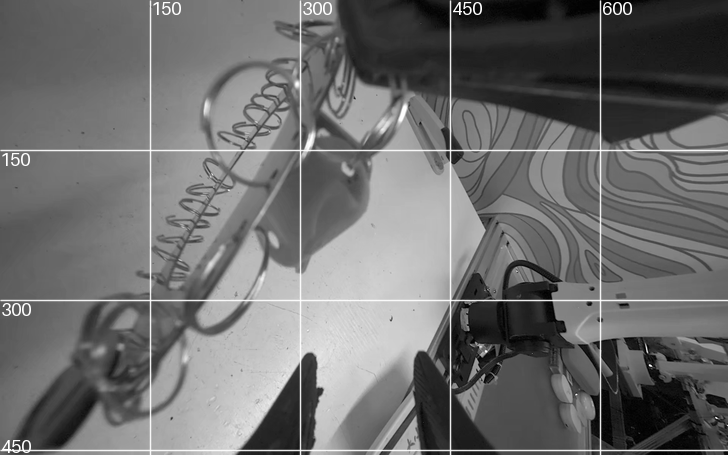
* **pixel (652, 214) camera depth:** 47.8 cm.
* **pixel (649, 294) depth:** 26.7 cm.
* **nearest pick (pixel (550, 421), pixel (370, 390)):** Pixel (370, 390).
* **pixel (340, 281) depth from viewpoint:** 30.7 cm.
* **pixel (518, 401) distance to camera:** 47.8 cm.
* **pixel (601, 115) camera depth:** 5.8 cm.
